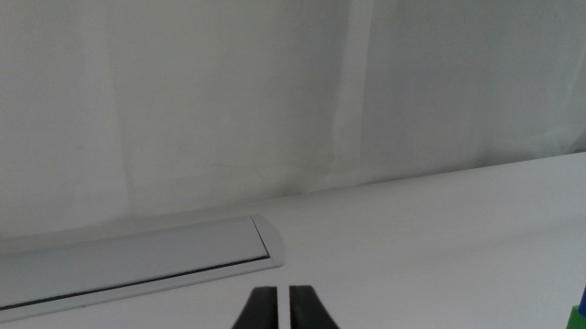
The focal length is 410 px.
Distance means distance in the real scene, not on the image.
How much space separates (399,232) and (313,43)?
0.795 ft

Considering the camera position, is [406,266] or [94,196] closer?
[406,266]

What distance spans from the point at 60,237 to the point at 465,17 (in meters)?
0.59

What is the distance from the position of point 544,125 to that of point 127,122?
65.0cm

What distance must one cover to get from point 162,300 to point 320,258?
0.16 metres

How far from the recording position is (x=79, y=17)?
401 mm

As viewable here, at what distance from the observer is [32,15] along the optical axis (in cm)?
38.8

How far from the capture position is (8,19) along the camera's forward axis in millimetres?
383

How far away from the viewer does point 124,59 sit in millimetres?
432

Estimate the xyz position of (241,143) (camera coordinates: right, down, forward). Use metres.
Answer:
(-0.071, -0.029, 0.523)

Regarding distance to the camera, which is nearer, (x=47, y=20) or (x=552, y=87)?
(x=47, y=20)

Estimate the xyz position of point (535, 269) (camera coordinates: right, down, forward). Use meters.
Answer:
(0.230, 0.099, 0.402)

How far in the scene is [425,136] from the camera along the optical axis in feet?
2.05

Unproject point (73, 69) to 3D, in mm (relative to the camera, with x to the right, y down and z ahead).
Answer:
(-226, -98, 421)

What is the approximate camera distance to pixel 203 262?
427 mm

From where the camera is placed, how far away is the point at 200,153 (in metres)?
0.51

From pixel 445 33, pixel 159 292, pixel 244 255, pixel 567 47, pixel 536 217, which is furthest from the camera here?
pixel 567 47

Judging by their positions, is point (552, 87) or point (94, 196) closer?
point (94, 196)

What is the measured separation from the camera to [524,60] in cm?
64.1

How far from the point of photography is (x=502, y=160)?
692 mm

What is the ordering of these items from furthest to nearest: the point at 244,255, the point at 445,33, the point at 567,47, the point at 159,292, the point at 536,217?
1. the point at 567,47
2. the point at 445,33
3. the point at 536,217
4. the point at 244,255
5. the point at 159,292

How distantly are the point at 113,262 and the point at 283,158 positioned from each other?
238mm

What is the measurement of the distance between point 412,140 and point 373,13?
20.3cm
